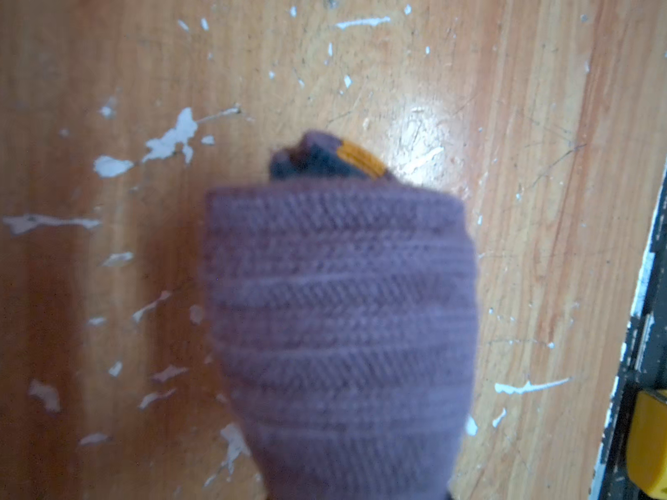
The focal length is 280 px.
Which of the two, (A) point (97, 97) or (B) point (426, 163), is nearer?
(A) point (97, 97)

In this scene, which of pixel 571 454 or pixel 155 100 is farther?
pixel 571 454

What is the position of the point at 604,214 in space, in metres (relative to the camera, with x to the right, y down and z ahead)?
(0.141, -0.017, 0.134)

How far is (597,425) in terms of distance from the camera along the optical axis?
158 mm

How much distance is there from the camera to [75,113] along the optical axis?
0.289 ft

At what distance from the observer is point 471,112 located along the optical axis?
11.1 centimetres

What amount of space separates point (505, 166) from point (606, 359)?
0.421 feet

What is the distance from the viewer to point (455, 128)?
11.1 centimetres

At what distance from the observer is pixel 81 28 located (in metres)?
0.09

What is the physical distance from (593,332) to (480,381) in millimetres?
75

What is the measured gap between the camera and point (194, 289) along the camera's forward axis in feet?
0.34

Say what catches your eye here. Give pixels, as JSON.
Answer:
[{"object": "purple sock", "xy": [339, 324]}]

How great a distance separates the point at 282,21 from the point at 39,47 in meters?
0.07

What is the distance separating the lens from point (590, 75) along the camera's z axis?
119 mm

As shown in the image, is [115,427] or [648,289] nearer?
[115,427]

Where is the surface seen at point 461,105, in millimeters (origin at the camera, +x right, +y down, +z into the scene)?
(53, -56, 110)

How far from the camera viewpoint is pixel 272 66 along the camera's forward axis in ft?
0.31

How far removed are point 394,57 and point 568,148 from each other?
0.09m
